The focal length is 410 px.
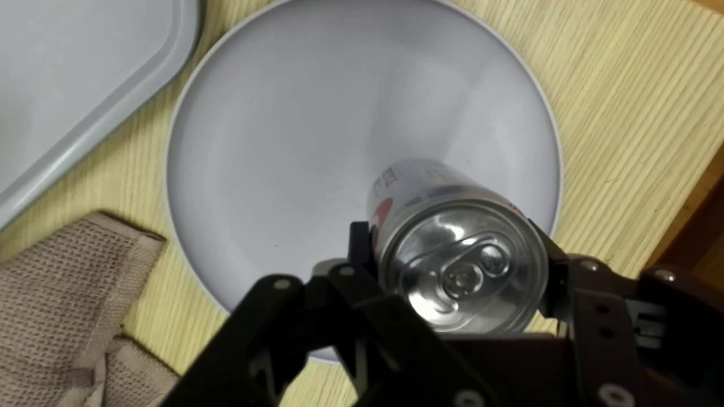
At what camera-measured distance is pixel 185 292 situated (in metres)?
0.32

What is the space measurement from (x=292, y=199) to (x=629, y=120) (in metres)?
0.24

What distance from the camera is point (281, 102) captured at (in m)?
0.27

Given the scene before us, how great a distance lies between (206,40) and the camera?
260mm

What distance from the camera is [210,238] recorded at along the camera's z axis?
0.29m

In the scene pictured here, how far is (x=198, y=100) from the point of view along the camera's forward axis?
0.856ft

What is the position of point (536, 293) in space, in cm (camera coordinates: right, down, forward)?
(5.8, 3.2, 14.0)

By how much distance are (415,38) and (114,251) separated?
25.2cm

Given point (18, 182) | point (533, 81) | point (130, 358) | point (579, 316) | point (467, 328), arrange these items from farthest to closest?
1. point (130, 358)
2. point (18, 182)
3. point (533, 81)
4. point (467, 328)
5. point (579, 316)

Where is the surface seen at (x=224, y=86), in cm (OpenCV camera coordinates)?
(-8.9, -7.1, 26.1)

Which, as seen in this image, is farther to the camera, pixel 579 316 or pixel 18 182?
pixel 18 182

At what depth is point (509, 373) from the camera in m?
0.08

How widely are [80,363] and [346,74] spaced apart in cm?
28.3

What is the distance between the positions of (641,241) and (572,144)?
0.325 feet

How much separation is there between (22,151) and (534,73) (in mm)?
338

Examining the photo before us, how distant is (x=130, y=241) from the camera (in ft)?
0.97

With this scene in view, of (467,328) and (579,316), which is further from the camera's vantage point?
(467,328)

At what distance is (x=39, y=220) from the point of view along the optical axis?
0.30 metres

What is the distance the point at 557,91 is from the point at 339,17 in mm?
150

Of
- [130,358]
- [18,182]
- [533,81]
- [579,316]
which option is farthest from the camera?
[130,358]

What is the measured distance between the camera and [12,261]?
274 millimetres

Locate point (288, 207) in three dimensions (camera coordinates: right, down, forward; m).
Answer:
(-0.055, 0.006, 0.293)

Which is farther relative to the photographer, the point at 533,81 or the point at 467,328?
the point at 533,81
